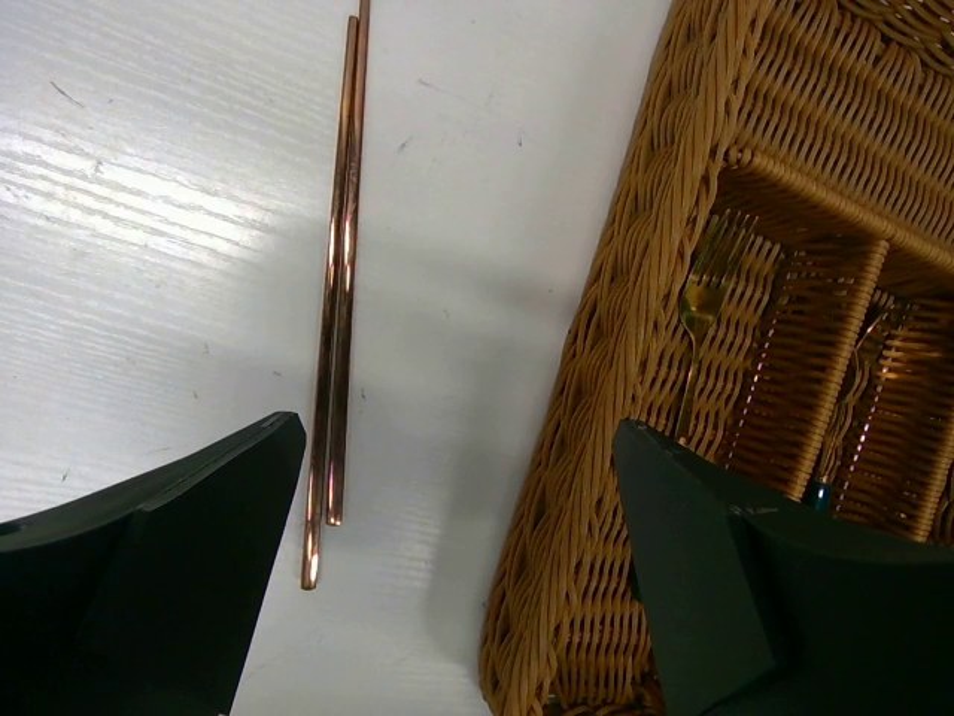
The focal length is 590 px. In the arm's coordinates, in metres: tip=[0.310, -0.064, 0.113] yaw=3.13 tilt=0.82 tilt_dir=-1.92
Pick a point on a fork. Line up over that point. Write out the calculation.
Fork: at (731, 231)
Spot straight below the gripper: (381, 375)
Error right in the image ≈ 0.162 m
Error up in the image ≈ 0.065 m
Image right, in the arm's axes = (cos(yaw), sin(yaw)) = (cos(3.13), sin(3.13)) = (-1.000, 0.012)
Image up, in the arm's axes = (-sin(yaw), cos(yaw)) = (-0.012, -1.000)
Move = error right * image right + error up * image up = 0.162 * (-1.000, 0.012) + 0.065 * (-0.012, -1.000) = (-0.163, -0.063) m
New position = tip + move = (0.310, -0.064) + (-0.163, -0.063) = (0.147, -0.127) m
Length of the move = sqrt((-0.163)^2 + (-0.063)^2) = 0.175 m
Lined up before moving (within 0.02 m)? 0.175 >= 0.02, so no
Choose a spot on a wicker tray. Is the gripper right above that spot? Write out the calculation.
Wicker tray: at (796, 112)
Spot straight below the gripper: (381, 375)
Error right in the image ≈ 0.201 m
Error up in the image ≈ 0.123 m
Image right, in the arm's axes = (cos(yaw), sin(yaw)) = (cos(3.13), sin(3.13)) = (-1.000, 0.012)
Image up, in the arm's axes = (-sin(yaw), cos(yaw)) = (-0.012, -1.000)
Move = error right * image right + error up * image up = 0.201 * (-1.000, 0.012) + 0.123 * (-0.012, -1.000) = (-0.202, -0.121) m
New position = tip + move = (0.310, -0.064) + (-0.202, -0.121) = (0.108, -0.185) m
Length of the move = sqrt((-0.202)^2 + (-0.121)^2) = 0.235 m
Lined up (within 0.02 m)? 0.235 >= 0.02, so no
